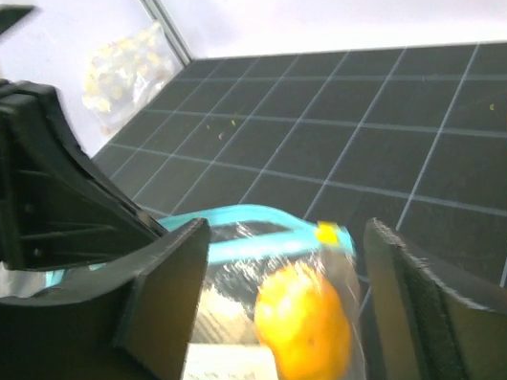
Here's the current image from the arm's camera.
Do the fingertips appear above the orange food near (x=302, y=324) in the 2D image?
yes

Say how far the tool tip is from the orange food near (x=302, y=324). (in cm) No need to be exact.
10

